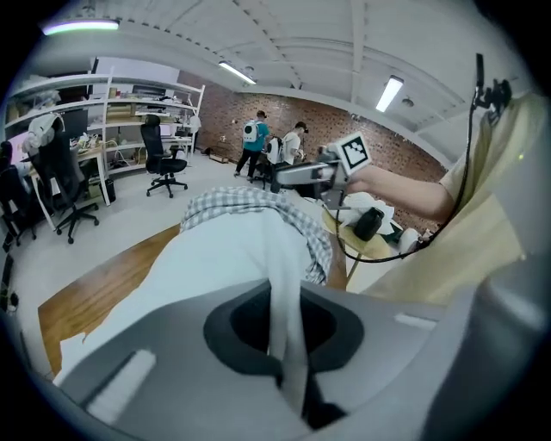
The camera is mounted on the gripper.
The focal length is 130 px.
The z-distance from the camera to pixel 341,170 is 24 cm.
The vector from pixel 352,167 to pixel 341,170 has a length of 3 cm.
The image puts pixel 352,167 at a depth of 24 cm.
